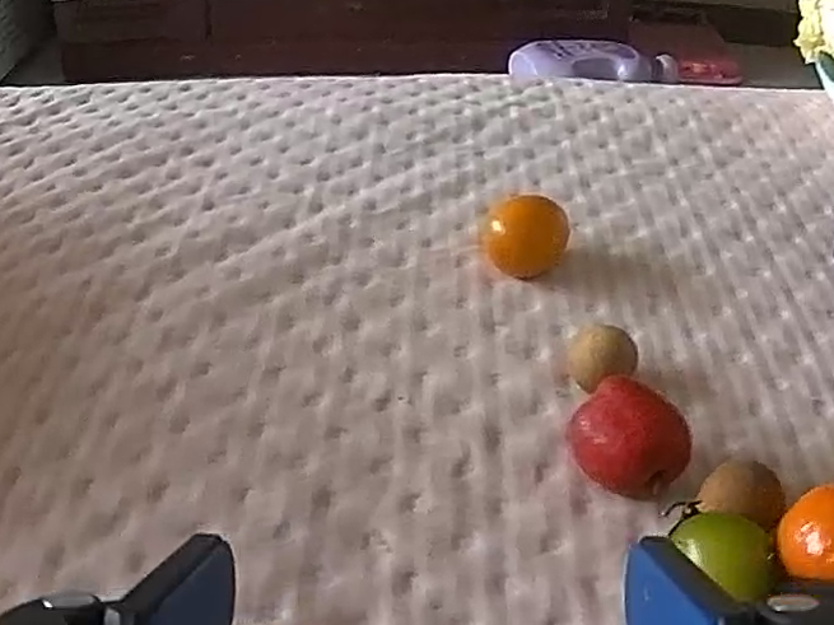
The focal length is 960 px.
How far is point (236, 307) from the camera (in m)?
0.36
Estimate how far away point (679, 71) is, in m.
1.82
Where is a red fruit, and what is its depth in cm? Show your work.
Position in the image: (628, 439)
Opposite edges: (585, 399), (672, 481)
Span in the image = √((672 - 585)² + (481 - 399)²) = 120 px
True span ≈ 3.6 cm
Distance from the camera = focal length × true span / span in the image = 960 × 3.6 / 120 = 28.8 cm
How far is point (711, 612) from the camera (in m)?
0.11
